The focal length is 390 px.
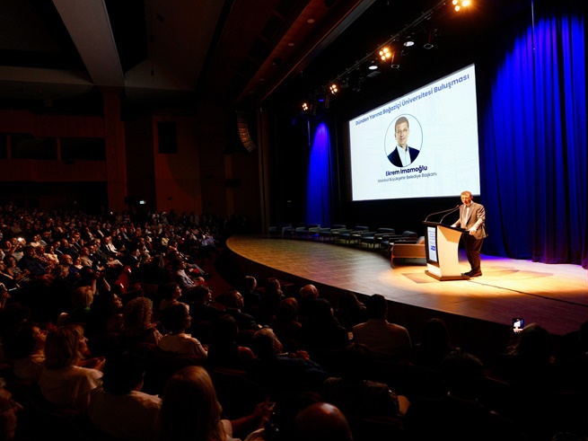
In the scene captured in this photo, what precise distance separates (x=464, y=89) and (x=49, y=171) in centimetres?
1432

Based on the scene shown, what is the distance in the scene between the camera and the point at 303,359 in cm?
193

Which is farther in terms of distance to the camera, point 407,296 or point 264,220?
point 264,220

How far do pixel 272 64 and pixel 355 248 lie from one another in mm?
5023

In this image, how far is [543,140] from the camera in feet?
19.2

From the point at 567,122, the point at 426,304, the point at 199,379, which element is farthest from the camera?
the point at 567,122

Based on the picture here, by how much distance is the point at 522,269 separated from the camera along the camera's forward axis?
5.49m

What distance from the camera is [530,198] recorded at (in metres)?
6.20

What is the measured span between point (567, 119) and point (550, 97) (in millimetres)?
431

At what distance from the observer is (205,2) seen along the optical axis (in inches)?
347

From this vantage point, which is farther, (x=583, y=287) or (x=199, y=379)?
(x=583, y=287)

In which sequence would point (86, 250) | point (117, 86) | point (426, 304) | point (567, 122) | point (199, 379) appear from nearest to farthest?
point (199, 379) → point (426, 304) → point (567, 122) → point (86, 250) → point (117, 86)

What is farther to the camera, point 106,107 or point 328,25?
point 106,107

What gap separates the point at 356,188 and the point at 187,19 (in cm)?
614

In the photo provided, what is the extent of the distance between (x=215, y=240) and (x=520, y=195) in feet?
29.3

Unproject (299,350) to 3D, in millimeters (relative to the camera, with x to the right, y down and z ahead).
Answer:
(32, 778, 2346)

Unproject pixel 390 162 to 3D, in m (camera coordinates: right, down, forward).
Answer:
(2.25, -1.37, 9.25)

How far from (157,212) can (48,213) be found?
3.59 meters

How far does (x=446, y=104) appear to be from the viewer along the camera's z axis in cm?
751

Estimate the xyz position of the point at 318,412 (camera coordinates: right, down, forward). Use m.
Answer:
(0.06, 0.50, 1.02)

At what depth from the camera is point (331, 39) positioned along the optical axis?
796cm

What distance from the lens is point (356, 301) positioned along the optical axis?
3.25 metres

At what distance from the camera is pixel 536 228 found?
6.08 meters
